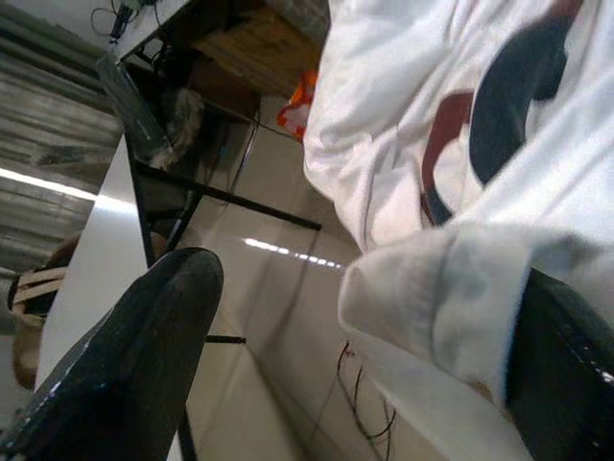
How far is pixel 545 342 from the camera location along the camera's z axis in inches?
2.76

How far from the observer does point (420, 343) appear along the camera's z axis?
0.093m

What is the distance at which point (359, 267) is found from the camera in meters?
0.104

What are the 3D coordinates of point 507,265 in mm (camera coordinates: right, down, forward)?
(41, 7, 79)

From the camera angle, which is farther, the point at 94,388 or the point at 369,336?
the point at 369,336

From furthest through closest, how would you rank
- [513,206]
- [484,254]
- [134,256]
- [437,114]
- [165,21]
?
[165,21] > [134,256] > [437,114] > [513,206] > [484,254]

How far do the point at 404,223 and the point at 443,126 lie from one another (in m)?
0.052

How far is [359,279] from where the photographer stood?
103 mm

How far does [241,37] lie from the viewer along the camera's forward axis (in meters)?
1.156

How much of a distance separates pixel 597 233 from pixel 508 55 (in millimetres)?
90

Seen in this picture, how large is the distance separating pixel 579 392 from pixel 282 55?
1257 millimetres

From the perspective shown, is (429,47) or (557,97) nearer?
(557,97)

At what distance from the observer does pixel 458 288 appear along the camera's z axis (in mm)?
85

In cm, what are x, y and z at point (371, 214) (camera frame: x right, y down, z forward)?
(3.5, -0.9, 21.7)

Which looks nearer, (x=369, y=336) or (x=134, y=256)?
(x=369, y=336)

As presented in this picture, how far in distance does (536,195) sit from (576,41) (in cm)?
8.4

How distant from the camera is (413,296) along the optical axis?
92mm

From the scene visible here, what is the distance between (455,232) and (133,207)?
2.378ft

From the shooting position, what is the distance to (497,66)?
0.153 m

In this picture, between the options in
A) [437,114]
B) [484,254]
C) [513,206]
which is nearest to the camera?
[484,254]

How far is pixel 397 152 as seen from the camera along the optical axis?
0.210 metres

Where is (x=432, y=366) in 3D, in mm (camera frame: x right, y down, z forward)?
(30, 33, 94)

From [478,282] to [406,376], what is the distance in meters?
0.033
